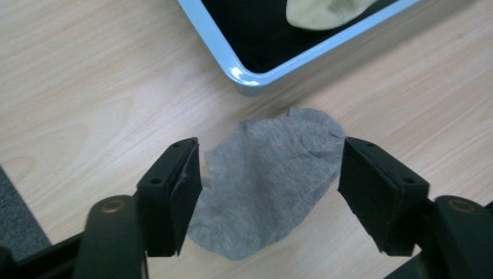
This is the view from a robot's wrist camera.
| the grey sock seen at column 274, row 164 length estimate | 0.156 m |
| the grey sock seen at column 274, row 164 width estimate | 0.094 m |
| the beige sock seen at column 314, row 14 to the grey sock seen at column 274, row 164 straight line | 0.126 m |
